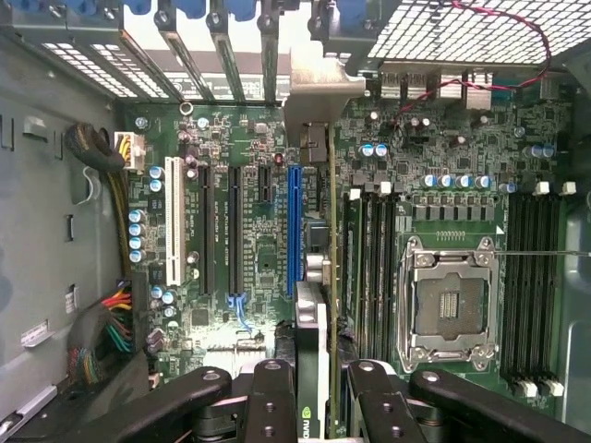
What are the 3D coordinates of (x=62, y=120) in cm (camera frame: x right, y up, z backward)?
(-12.0, 5.5, -18.6)

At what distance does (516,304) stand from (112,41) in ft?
1.005

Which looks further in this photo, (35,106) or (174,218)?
(174,218)

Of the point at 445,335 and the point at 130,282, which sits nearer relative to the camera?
the point at 130,282

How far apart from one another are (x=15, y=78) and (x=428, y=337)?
28.5 centimetres

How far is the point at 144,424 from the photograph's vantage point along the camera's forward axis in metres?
0.077

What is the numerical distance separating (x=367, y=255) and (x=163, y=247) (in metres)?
0.145

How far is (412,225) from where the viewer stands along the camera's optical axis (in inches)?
10.41

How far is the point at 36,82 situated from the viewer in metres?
0.165

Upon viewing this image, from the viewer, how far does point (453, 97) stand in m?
0.232

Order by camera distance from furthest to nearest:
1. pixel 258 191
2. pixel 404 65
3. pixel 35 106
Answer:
1. pixel 258 191
2. pixel 404 65
3. pixel 35 106

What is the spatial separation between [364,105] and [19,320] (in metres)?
0.233

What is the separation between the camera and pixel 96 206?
222mm

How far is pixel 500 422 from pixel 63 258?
201mm

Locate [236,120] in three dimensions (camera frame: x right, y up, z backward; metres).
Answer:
(-0.040, 0.073, -0.253)

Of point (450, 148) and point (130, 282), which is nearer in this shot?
point (130, 282)

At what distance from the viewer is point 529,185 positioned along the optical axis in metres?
0.250

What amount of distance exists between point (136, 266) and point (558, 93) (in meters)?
0.330

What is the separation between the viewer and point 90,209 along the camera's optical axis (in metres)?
0.216

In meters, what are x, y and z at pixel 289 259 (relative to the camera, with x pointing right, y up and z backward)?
(-0.004, -0.024, -0.256)

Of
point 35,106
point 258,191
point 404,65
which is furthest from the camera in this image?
point 258,191

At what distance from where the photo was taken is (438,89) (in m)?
0.234

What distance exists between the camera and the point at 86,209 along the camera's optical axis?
21.1 centimetres
